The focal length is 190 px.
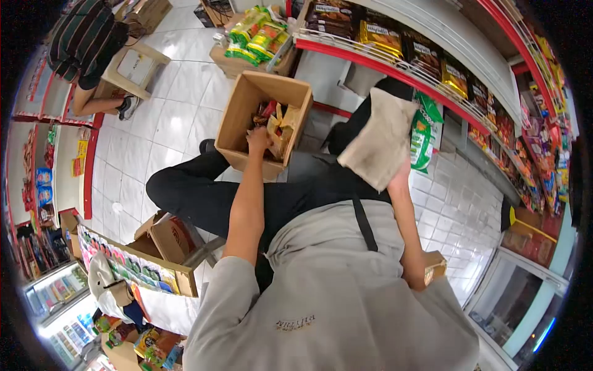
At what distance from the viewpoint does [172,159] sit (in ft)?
3.417

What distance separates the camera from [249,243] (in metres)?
0.361

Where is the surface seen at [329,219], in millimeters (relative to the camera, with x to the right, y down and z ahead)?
(78, 80, 420)

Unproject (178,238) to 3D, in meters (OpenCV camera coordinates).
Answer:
(-0.633, 0.294, 0.861)

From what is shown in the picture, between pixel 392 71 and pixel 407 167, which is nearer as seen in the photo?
pixel 407 167

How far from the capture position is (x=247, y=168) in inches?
20.18

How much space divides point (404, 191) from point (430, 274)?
92.5 centimetres

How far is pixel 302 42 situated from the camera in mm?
446

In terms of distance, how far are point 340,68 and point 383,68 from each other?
39.3cm

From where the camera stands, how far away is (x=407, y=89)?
1.796ft

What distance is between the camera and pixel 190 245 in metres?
0.914

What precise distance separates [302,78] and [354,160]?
2.098 ft

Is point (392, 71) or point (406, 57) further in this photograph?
point (392, 71)

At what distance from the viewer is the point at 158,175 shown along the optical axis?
1.662ft

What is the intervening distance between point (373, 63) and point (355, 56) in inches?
2.48

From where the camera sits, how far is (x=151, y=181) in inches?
18.94

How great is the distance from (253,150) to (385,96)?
0.414 m

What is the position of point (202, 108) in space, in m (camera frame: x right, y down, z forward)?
(-0.563, -0.463, 0.997)

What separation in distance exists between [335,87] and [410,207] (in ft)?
2.200

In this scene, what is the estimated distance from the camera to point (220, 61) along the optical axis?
0.735 metres
